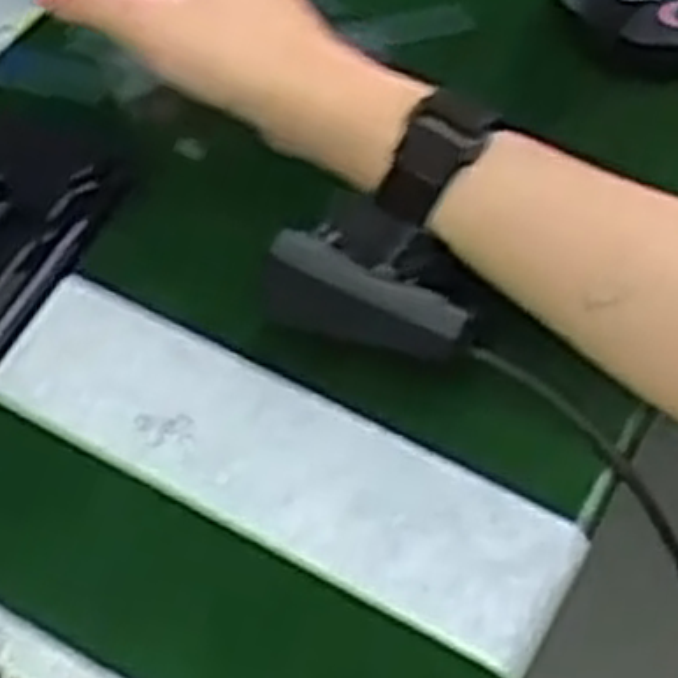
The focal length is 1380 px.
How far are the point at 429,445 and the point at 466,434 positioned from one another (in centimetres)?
1.3

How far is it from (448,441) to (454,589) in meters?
0.049

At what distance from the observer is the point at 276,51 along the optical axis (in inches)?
18.12

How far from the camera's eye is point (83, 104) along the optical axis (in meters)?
0.563

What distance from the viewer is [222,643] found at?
1.346 ft

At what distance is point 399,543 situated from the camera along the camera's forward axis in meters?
0.431

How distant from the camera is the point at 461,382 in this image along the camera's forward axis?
445 mm

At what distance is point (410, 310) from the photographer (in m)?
0.445

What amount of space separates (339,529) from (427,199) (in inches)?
4.27

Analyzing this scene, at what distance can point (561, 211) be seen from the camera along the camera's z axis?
0.445 metres

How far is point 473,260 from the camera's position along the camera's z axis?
1.457 feet

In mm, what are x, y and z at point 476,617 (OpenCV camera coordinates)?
(41, 82, 414)

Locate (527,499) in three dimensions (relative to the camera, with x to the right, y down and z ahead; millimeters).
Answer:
(60, 50, 435)

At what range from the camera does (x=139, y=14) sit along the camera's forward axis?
47.1 cm

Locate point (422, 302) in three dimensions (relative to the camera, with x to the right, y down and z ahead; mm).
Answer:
(27, -12, 445)

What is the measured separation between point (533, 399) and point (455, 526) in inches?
1.87

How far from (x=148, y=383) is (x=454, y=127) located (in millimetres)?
134
